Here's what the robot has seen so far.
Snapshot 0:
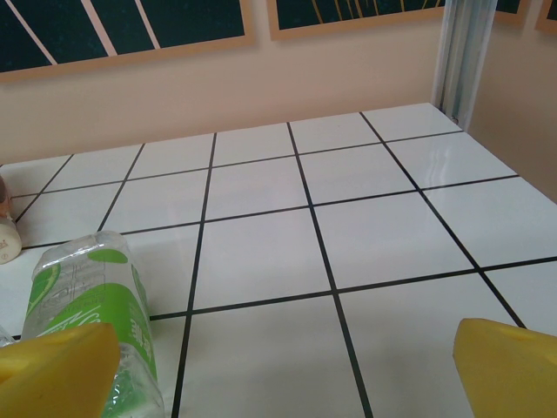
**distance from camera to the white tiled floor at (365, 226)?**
That's 0.281 m.

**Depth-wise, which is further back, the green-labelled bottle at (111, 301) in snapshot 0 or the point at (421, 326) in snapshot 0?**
It's the point at (421, 326) in snapshot 0.

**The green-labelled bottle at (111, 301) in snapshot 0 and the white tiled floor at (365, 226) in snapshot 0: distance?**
Best guess: 0.192 m.

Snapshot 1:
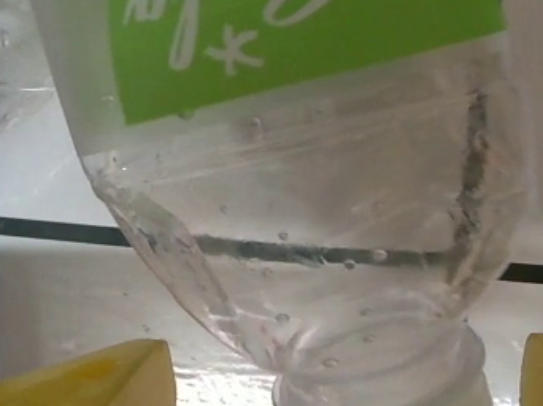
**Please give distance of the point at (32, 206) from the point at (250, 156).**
Looks like 0.085 m.

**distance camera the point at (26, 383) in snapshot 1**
Looks like 0.081 m.

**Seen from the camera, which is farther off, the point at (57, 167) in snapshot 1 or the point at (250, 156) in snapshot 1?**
The point at (57, 167) in snapshot 1 is the more distant one.

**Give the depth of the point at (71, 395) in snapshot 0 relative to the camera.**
Maybe 0.074 m.

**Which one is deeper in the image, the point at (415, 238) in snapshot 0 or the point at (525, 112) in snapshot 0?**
Probably the point at (525, 112) in snapshot 0.

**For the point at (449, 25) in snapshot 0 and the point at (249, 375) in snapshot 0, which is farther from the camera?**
The point at (449, 25) in snapshot 0 is more distant.

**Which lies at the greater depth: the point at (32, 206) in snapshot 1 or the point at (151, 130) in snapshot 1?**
I'd go with the point at (32, 206) in snapshot 1.

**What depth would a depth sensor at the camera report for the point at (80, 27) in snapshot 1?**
Maybe 0.066 m.

